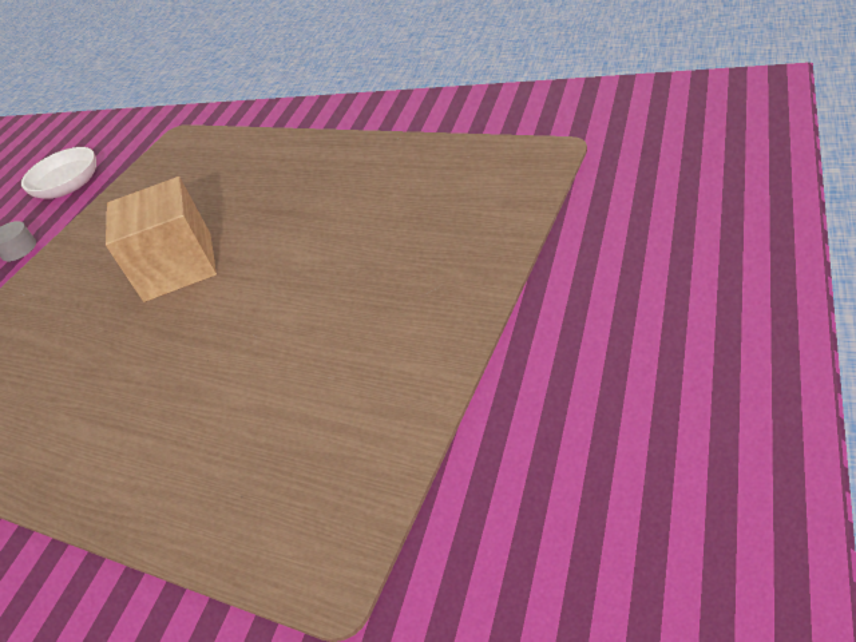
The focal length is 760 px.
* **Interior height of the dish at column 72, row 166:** 1 cm
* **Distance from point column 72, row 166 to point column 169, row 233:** 26 cm
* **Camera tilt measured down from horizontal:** 43 degrees
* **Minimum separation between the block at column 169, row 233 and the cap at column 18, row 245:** 12 cm
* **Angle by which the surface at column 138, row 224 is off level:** 1 degree
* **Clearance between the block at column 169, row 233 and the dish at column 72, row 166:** 15 cm
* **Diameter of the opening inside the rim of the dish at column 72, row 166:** 6 cm
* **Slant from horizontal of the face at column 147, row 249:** 90 degrees
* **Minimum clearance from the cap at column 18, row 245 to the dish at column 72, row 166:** 5 cm
